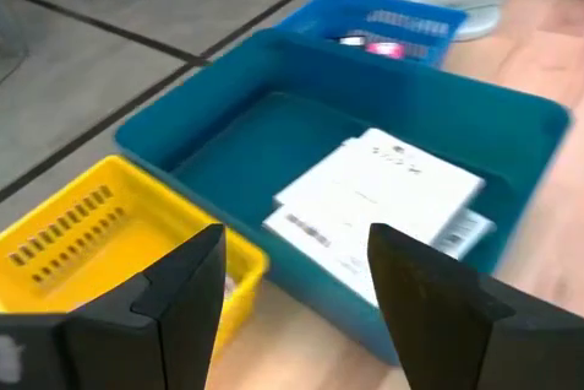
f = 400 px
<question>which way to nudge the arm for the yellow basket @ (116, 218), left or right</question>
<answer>left</answer>
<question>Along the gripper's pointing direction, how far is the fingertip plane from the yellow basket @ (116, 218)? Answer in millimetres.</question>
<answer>172 millimetres</answer>
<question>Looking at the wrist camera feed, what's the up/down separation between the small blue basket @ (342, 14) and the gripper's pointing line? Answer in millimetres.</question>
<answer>71 millimetres up</answer>
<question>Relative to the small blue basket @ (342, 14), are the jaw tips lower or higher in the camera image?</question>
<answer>lower</answer>
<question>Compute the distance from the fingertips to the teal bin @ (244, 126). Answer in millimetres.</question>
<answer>268 millimetres</answer>
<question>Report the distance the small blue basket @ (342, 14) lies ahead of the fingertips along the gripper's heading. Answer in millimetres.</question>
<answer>364 millimetres</answer>
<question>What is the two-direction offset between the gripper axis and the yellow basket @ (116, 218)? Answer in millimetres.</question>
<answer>122 millimetres left and 79 millimetres down</answer>
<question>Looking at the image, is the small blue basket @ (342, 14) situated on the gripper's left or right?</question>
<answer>right</answer>
